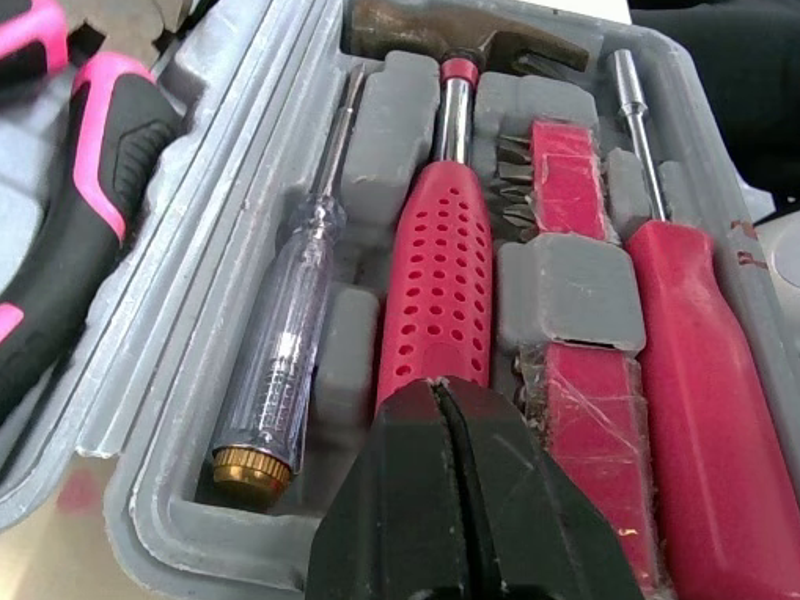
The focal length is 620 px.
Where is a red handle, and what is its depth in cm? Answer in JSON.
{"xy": [742, 566], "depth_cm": 9.1}
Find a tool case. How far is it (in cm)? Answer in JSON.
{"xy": [137, 393], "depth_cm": 9.7}
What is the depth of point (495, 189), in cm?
15.5
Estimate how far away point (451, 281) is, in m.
0.124
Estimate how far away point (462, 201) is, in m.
0.139
